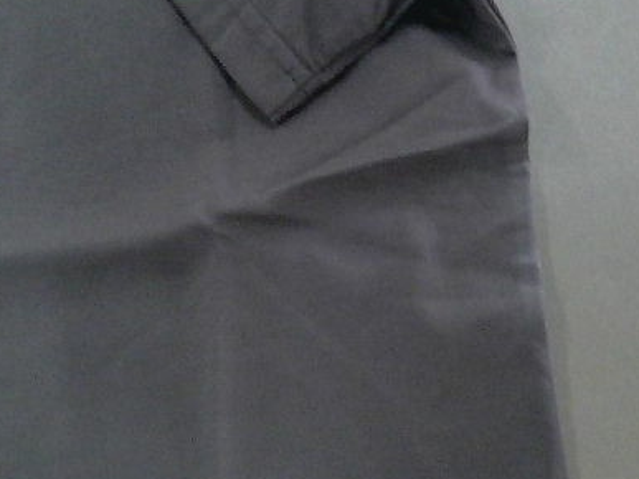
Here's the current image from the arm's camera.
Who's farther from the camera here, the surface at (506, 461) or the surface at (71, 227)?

Depth comparison of the surface at (506, 461) and the surface at (71, 227): the farther is the surface at (71, 227).

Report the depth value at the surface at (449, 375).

In this image, the depth of the surface at (449, 375) is roughly 242 millimetres.

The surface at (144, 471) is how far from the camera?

The camera is separated from the surface at (144, 471) by 259 millimetres.

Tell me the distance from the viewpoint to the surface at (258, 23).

The distance from the camera to the surface at (258, 23) comes out to 269 millimetres.

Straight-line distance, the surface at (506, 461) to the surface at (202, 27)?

The direct distance between the surface at (506, 461) and the surface at (202, 27) works out to 180 millimetres.

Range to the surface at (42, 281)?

Looking through the camera, the surface at (42, 281) is about 276 millimetres away.

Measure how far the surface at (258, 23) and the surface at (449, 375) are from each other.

A straight line from the surface at (258, 23) to the surface at (449, 375) would be 136 millimetres long.

